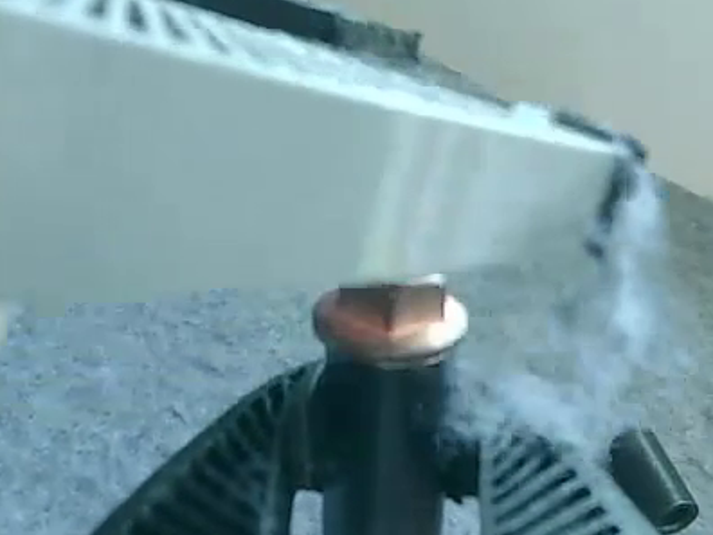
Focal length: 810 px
the spot at (276, 146) depth (from camera) = 79 mm
the spot at (404, 398) camera depth = 107 mm
estimated 3D distance, the spot at (465, 6) to the spot at (402, 481) = 499 mm
camera depth of the spot at (402, 481) = 112 mm
farthest of the spot at (632, 393) and the spot at (245, 462) = The spot at (632, 393)
the spot at (189, 480) distance from lens = 97 mm
depth reading for the spot at (465, 6) = 558 mm
the spot at (404, 398) to the spot at (189, 480) straight line = 28 mm
